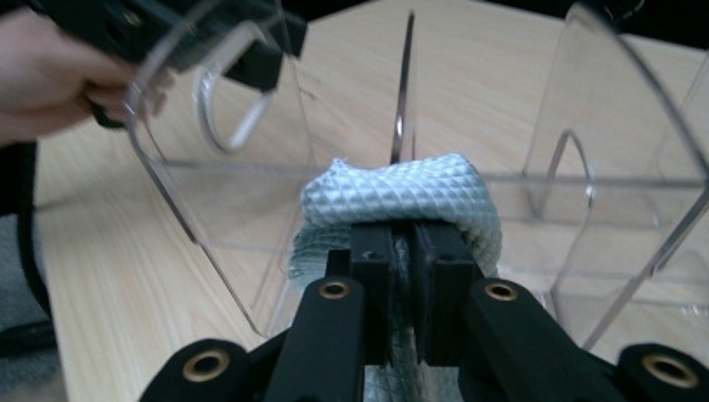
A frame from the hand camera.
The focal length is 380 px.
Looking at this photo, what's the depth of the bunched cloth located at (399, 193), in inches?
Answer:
3.6in.
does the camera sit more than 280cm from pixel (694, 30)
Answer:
Nope.
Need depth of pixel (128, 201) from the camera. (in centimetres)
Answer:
30.5cm.
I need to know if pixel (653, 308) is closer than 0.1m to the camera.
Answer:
Nope.
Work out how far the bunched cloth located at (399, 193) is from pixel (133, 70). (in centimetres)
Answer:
18.6cm.
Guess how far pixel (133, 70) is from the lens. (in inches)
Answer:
8.1in.
